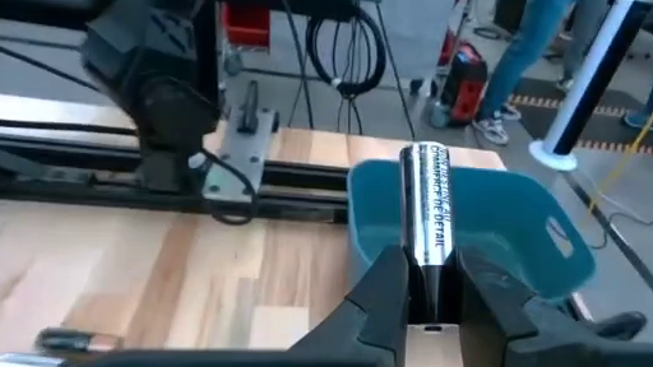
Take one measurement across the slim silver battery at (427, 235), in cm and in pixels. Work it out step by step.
Physical size ≈ 4.8 cm
Opposite edges: (426, 143), (429, 321)
Size in pixels = √((429 − 426)² + (321 − 143)²) = 178 px
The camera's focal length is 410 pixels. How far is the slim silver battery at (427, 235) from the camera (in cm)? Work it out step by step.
Depth = focal length × physical size ÷ size in pixels = 410 × 4.8 ÷ 178 = 11.1 cm
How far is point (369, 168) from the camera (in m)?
0.385
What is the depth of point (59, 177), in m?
0.371
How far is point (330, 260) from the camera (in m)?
0.389
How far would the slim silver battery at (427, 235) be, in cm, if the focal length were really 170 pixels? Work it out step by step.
Depth = focal length × physical size ÷ size in pixels = 170 × 4.8 ÷ 178 = 4.6 cm
